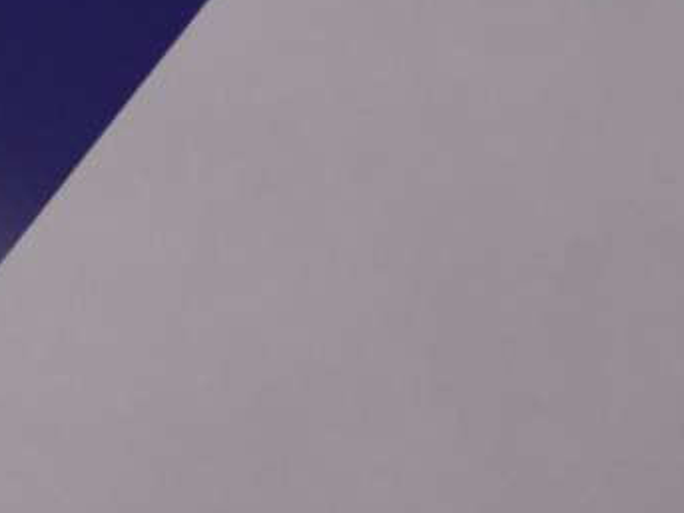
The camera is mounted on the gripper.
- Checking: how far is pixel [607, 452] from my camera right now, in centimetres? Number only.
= 34.7
